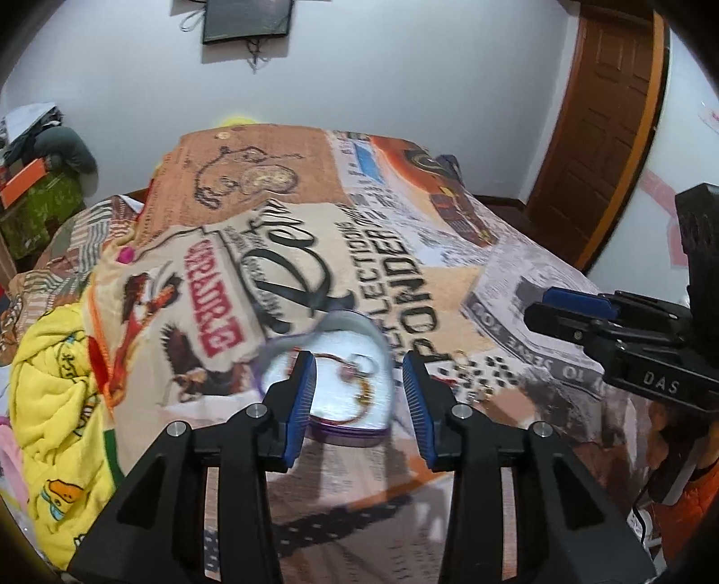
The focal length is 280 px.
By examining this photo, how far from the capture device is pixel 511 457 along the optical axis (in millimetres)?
61

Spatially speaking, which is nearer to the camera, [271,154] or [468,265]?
[468,265]

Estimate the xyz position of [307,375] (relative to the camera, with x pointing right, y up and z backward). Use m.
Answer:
(-0.021, -0.033, -0.102)

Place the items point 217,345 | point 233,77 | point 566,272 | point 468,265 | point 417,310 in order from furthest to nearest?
point 233,77 → point 566,272 → point 468,265 → point 417,310 → point 217,345

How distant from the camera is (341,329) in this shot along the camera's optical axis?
0.217 meters

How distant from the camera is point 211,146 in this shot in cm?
51.1

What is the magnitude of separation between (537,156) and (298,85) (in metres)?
1.820

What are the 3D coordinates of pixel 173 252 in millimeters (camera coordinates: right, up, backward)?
(-286, 56, -348)

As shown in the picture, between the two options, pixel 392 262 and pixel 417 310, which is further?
pixel 392 262

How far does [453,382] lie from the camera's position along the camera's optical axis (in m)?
0.226

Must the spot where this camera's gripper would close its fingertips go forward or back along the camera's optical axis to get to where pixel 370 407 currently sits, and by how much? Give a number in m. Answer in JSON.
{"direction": "forward", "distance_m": 0.039}

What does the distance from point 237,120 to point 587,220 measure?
7.214 ft

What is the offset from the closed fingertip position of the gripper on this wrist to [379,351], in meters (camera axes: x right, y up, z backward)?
(0.015, -0.011, -0.074)

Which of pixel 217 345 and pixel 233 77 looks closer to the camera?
pixel 217 345

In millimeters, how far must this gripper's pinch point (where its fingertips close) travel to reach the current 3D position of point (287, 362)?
78

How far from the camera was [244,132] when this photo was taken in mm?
581

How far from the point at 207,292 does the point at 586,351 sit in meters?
0.300

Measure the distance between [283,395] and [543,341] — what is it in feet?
1.022

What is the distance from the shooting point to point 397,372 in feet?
0.729

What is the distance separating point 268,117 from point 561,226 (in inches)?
80.37

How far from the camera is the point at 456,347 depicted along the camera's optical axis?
10.11 inches

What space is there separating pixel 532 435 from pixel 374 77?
60.17 inches

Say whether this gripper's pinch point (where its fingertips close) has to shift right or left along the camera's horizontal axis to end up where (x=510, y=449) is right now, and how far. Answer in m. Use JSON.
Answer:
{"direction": "right", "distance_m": 0.043}

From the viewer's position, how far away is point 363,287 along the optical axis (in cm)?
27.3

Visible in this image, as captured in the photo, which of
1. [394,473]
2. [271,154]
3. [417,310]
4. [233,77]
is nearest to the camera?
[394,473]

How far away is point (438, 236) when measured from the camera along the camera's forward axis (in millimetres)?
415

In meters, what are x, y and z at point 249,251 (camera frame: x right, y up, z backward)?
(-0.118, 0.041, -0.276)
